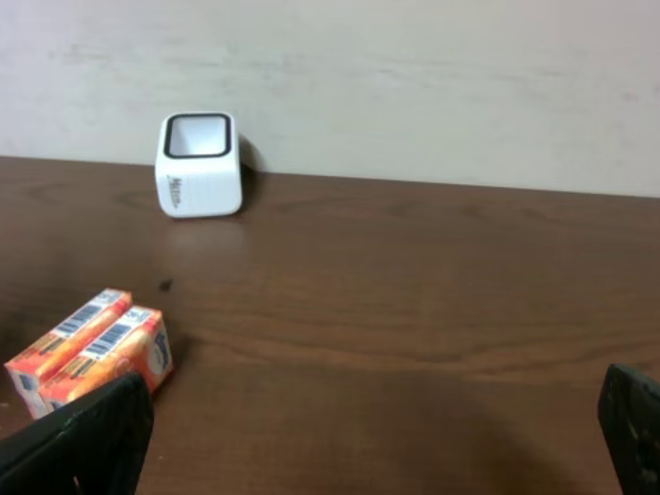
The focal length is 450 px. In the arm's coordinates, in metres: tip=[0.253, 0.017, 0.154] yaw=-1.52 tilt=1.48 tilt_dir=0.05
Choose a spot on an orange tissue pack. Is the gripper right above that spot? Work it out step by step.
Orange tissue pack: at (128, 349)
Going straight down, the gripper lands: below the image
Error right in the image ≈ -0.138 m
Error up in the image ≈ 0.127 m
Image right, in the arm's axes = (cos(yaw), sin(yaw)) = (cos(-1.52), sin(-1.52)) = (0.051, -0.999)
Image up, in the arm's axes = (-sin(yaw), cos(yaw)) = (0.999, 0.051)
Move = error right * image right + error up * image up = -0.138 * (0.051, -0.999) + 0.127 * (0.999, 0.051) = (0.120, 0.144) m
Goal = tip + move = (0.253, 0.017) + (0.120, 0.144) = (0.373, 0.161) m
Length of the move = sqrt(0.120^2 + 0.144^2) = 0.187 m
Lined up (within 0.02 m)? 0.187 >= 0.02, so no
